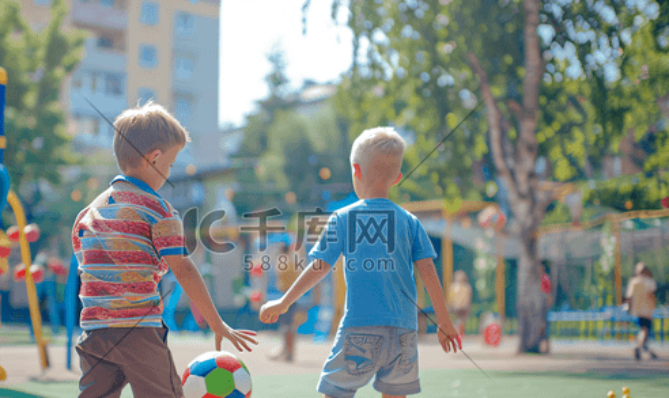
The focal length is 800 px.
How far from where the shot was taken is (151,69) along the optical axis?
5351cm

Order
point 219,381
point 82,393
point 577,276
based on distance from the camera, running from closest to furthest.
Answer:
1. point 82,393
2. point 219,381
3. point 577,276

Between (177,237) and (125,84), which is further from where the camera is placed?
(125,84)

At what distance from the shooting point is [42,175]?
27.2 metres

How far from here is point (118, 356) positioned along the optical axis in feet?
10.8

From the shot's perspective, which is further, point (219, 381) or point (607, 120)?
point (607, 120)

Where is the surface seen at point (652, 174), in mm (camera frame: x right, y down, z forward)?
(6019, -453, 15711)

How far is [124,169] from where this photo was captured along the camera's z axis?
3501 mm

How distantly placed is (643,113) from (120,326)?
13589 millimetres

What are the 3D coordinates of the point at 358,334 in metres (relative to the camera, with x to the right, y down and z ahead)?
(0.11, 0.66, 3.86)

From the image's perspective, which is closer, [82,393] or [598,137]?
[82,393]

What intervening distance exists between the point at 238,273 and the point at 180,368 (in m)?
28.5

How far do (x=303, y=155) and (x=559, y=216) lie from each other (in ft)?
87.6

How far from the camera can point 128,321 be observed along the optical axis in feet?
10.9

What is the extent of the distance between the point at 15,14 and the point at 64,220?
44.6 ft

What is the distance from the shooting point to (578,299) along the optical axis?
21.5 m

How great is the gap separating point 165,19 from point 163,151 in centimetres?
5328

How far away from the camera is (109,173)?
136 ft

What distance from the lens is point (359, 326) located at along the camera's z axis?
387 cm

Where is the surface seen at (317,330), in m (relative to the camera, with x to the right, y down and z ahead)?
(-0.50, 3.82, 23.11)

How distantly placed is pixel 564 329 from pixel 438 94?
381 inches

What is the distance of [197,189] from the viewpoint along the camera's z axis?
134 ft

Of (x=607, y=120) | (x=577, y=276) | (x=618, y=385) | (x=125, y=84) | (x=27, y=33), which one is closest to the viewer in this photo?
(x=618, y=385)
